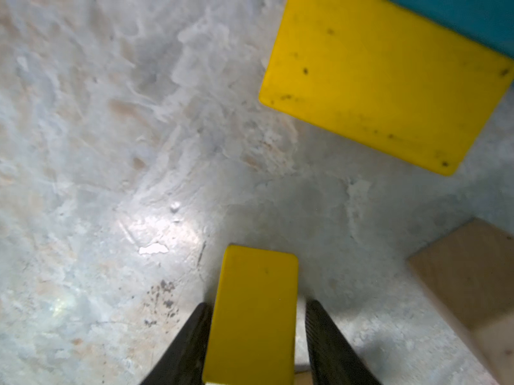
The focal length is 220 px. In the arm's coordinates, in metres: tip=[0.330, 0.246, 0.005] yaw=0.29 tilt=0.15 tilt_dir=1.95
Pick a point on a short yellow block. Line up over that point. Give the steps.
Short yellow block: at (251, 348)
Going straight down, the gripper lands at: (252, 314)
Offset right in the picture ≈ 0.000 m
Offset up in the picture ≈ 0.006 m, ignoring height (the point only appears below the landing spot because of the viewpoint)
Picture right, in the arm's axes = (cos(yaw), sin(yaw)) = (cos(0.29), sin(0.29)) = (0.958, 0.286)
Picture up, in the arm's axes = (-sin(yaw), cos(yaw)) = (-0.286, 0.958)
Move = offset right × picture right + offset up × picture up = 0.000 × (0.958, 0.286) + 0.006 × (-0.286, 0.958) = (-0.002, 0.006) m
Goal = tip + move = (0.330, 0.246) + (-0.002, 0.006) = (0.328, 0.252) m
Distance to move = √((-0.002)² + 0.006²) = 0.006 m
Lined up before moving (within 0.02 m)? 0.006 < 0.02, so yes
